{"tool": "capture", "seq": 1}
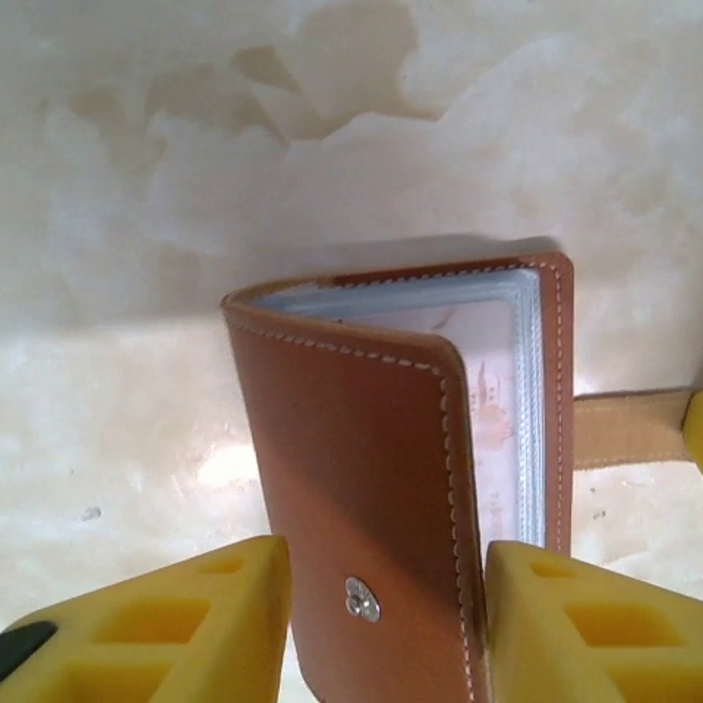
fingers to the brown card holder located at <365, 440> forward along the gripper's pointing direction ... 0.5 inches
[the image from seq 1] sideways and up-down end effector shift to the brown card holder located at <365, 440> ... 0.2 inches left, 0.6 inches up
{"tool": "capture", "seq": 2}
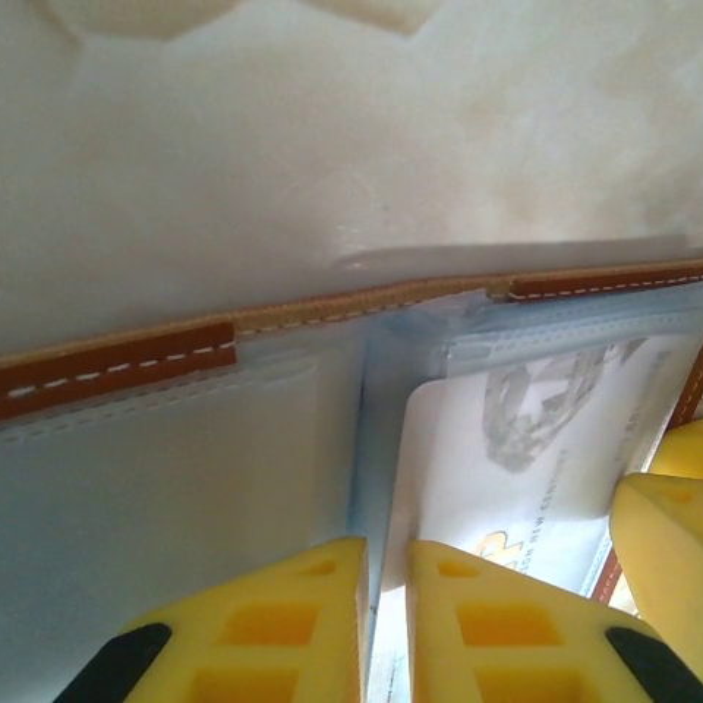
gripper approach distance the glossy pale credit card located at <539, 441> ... 0.3 inches
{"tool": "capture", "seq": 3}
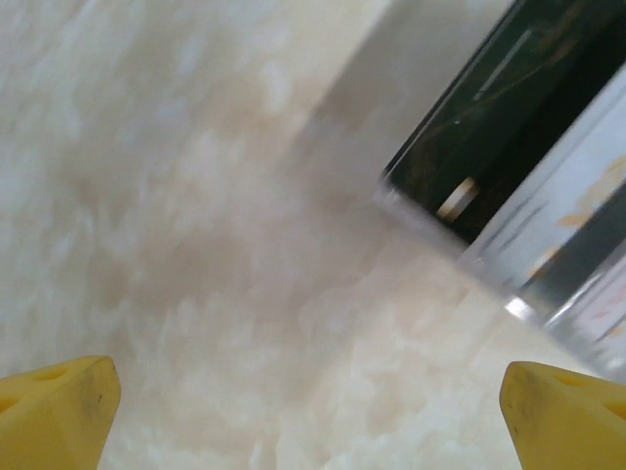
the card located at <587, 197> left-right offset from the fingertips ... 3.4 inches right
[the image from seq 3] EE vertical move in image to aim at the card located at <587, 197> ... Up
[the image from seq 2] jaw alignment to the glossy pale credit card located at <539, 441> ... 1.0 inches right, 0.8 inches up
